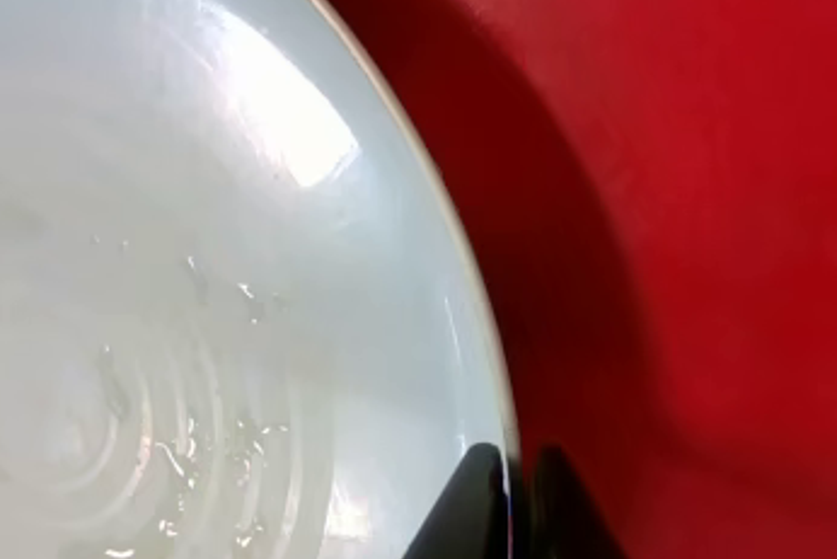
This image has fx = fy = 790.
**Question:** left or right to line up w/ the white plate at <127, 361>?
**Answer:** left

**Question:** Is the white plate at <127, 361> still farther away than 0.06 m along the line the tool tip is pointing? (yes/no)
**Answer:** no

